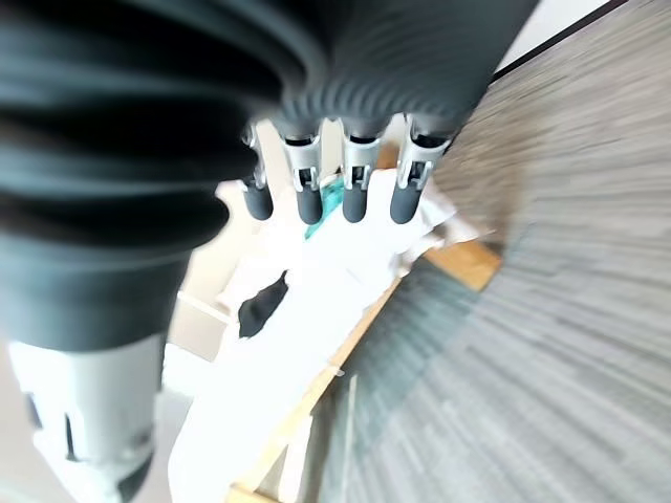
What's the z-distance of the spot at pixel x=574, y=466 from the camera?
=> It's roughly 60.6 centimeters from the lens.
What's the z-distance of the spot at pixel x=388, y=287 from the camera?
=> It's roughly 102.2 centimeters from the lens.
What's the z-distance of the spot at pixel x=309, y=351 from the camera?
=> It's roughly 105.4 centimeters from the lens.
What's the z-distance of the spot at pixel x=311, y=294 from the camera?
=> It's roughly 104.1 centimeters from the lens.
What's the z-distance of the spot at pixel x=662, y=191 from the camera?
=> It's roughly 73.1 centimeters from the lens.
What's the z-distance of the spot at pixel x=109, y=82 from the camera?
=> It's roughly 4.8 centimeters from the lens.
